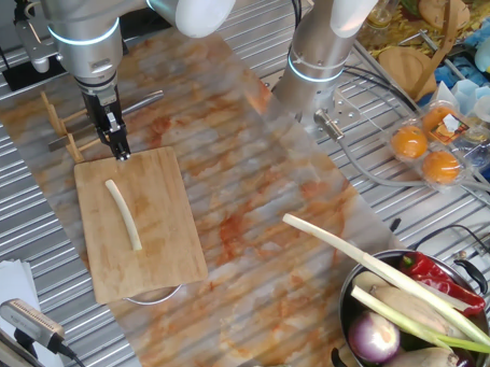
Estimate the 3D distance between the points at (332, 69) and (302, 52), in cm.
7.6
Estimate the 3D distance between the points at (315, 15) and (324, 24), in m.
0.027
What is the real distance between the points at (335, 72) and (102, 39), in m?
0.581
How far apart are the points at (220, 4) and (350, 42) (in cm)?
47.3
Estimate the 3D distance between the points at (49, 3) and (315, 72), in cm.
62.3
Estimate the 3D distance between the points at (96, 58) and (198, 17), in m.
0.172
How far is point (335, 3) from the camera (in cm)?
89.4
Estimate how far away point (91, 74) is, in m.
0.740
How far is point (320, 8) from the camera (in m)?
0.941
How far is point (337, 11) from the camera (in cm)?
90.5
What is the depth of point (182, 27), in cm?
64.1
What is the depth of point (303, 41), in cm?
102.8
